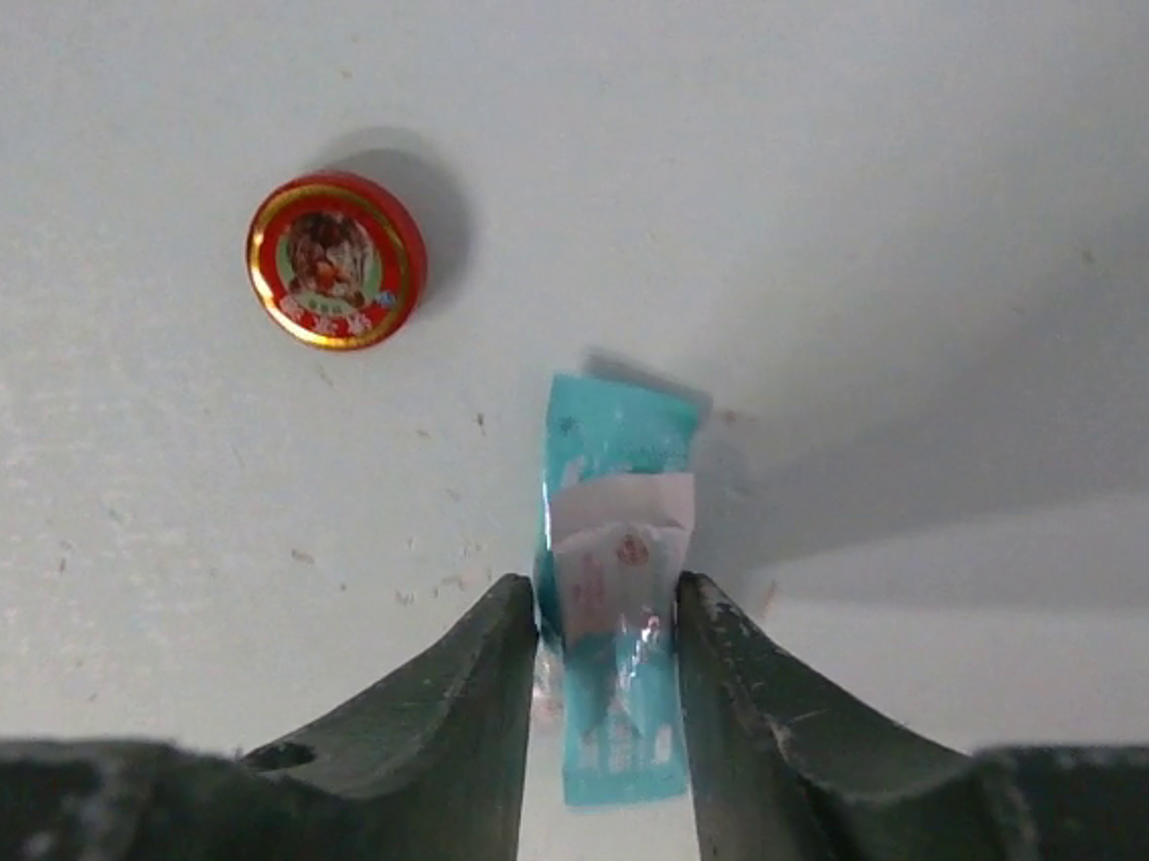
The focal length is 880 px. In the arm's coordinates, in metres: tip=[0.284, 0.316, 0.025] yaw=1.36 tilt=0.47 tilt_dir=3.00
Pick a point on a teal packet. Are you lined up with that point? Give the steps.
Teal packet: pixel (621, 426)
Where the gripper would land: (603, 590)
Gap right in the picture ≈ 0.003 m
Gap up in the picture ≈ 0.028 m
Picture right, in the arm's axes = (cos(yaw), sin(yaw)) = (cos(1.36), sin(1.36)) = (0.209, 0.978)
Picture up, in the arm's axes = (-sin(yaw), cos(yaw)) = (-0.978, 0.209)
Move = gap right * picture right + gap up * picture up = 0.003 * (0.209, 0.978) + 0.028 * (-0.978, 0.209) = (-0.027, 0.009) m
Target = tip + move = (0.284, 0.316) + (-0.027, 0.009) = (0.257, 0.325) m
Length of the move = sqrt((-0.027)^2 + 0.009^2) = 0.028 m
Lined up (within 0.02 m)? 0.028 >= 0.02, so no
